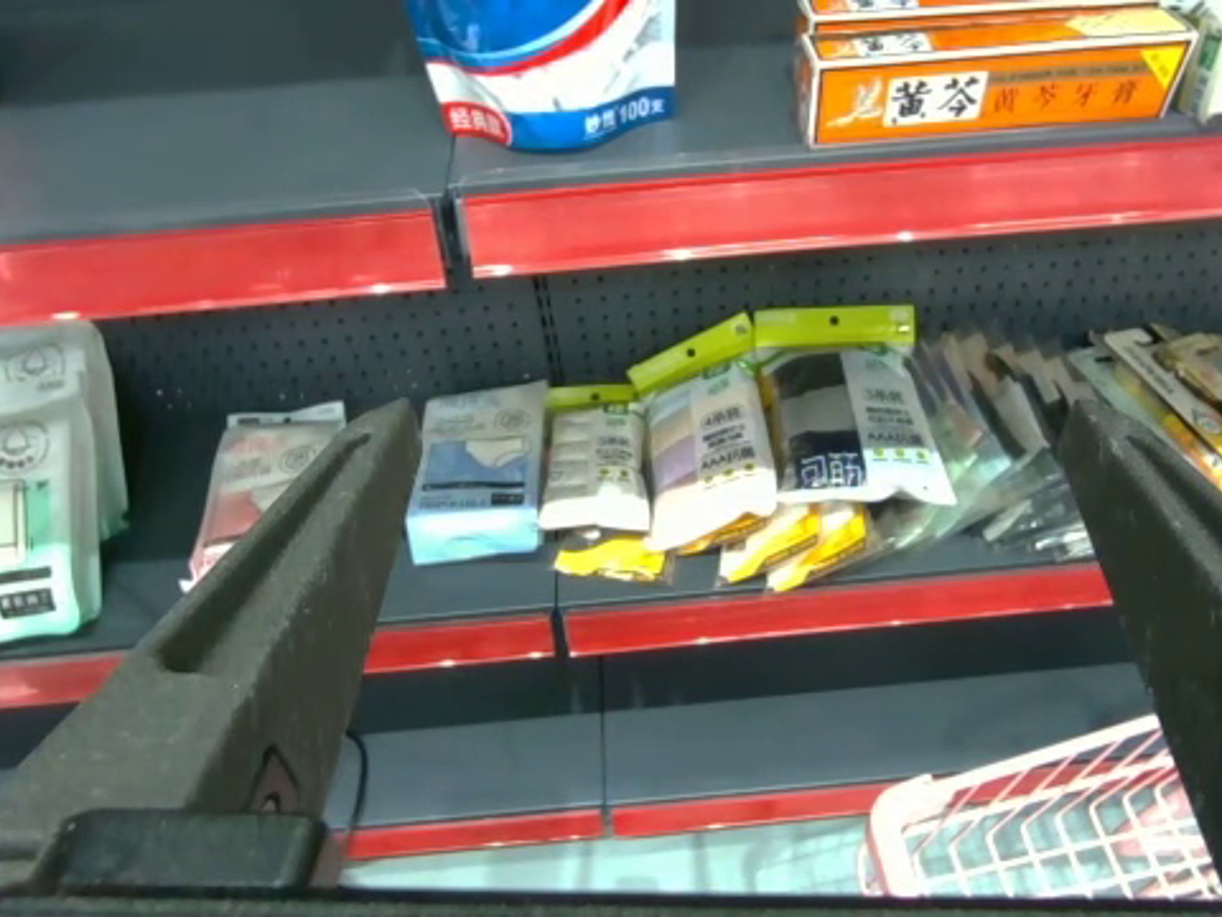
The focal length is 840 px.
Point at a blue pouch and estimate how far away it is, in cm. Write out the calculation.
Location: (551, 57)
Endpoints: (428, 75), (673, 75)
Size in pixels = 673 - 428 = 245 px
Actual size: about 12.2 cm
Depth = focal length * actual size / size in pixels = 840 * 12.2 / 245 = 41.8 cm
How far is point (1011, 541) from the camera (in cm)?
71.8
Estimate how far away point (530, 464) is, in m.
0.773
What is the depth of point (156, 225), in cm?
40.3
